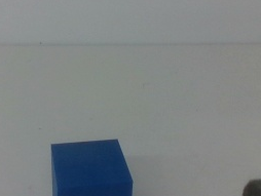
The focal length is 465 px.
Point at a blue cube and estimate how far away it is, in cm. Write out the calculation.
Location: (91, 190)
Endpoints: (52, 194), (131, 187)
Apparent span = √((131 − 52)² + (194 − 187)²) = 79 px
Physical span ≈ 5.3 cm
Distance from the camera = focal length × physical span / apparent span = 465 × 5.3 / 79 = 31.2 cm
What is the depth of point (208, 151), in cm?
42.9
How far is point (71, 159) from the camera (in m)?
0.329
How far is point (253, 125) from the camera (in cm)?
46.7
